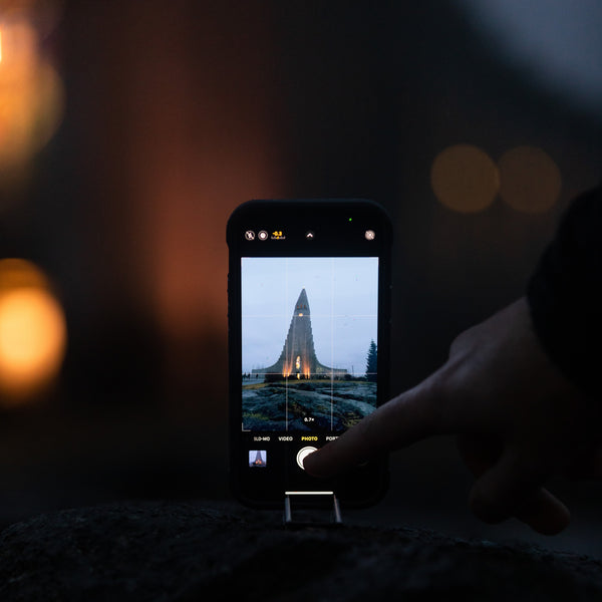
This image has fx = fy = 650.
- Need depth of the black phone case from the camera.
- ~0.323 m
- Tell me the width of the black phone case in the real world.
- ~0.079 m
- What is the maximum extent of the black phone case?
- ~0.141 m
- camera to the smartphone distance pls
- ~0.319 m
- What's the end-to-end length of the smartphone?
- ~0.152 m
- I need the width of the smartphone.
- ~0.077 m
